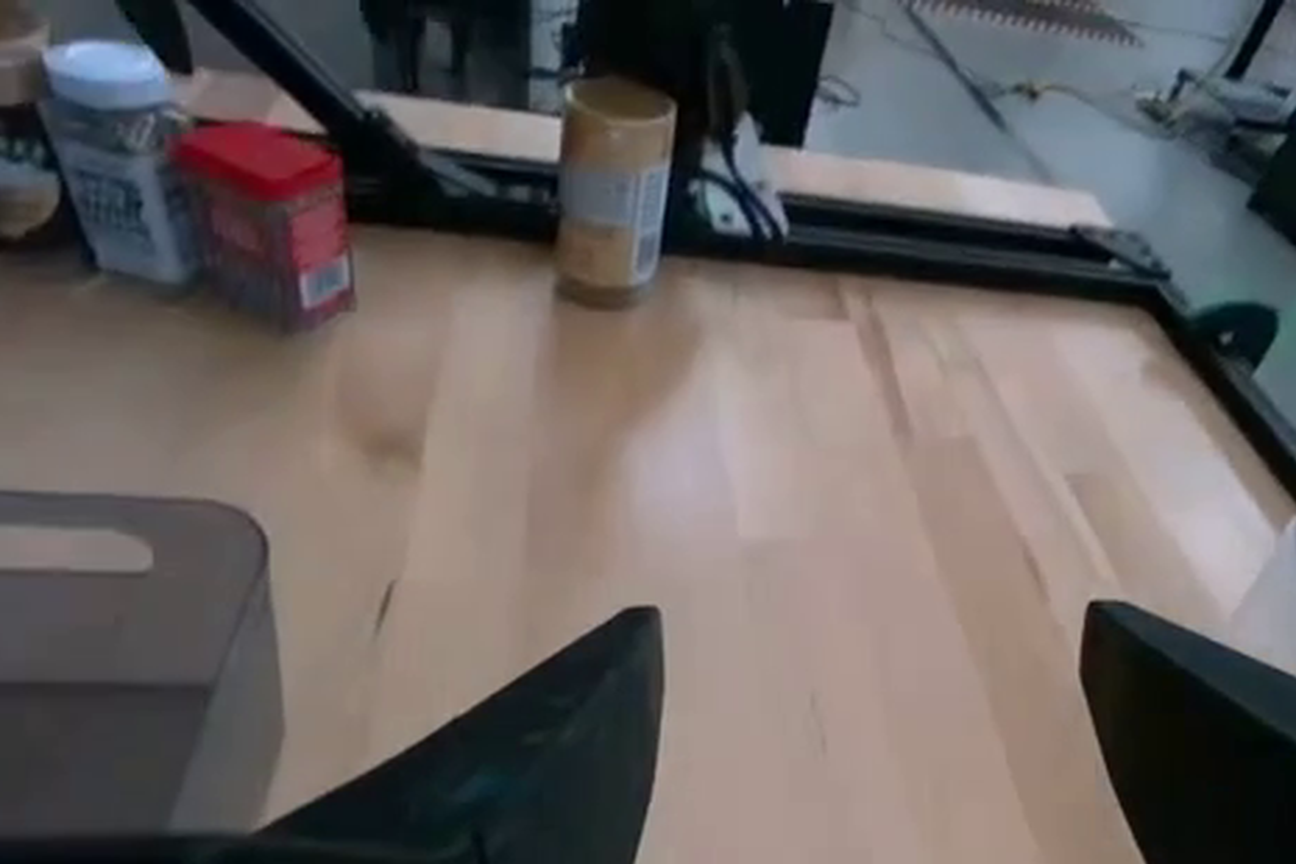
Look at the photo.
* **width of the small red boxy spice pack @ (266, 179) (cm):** 7
